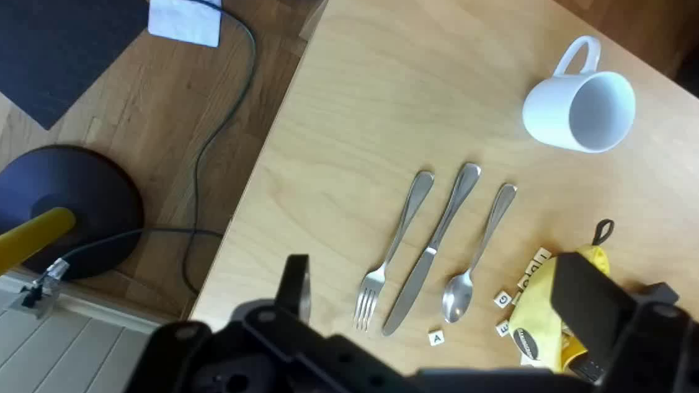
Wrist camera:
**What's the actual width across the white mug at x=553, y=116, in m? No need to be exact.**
It measures about 0.11 metres.

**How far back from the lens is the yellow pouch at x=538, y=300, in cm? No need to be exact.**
It's 60 centimetres away.

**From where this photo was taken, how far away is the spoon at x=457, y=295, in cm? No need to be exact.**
Approximately 59 centimetres.

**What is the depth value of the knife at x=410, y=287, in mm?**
About 586 millimetres.

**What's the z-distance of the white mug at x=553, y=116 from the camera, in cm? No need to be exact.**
Its depth is about 50 centimetres.

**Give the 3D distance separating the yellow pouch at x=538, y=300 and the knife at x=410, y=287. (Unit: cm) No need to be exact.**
Somewhere around 17 centimetres.

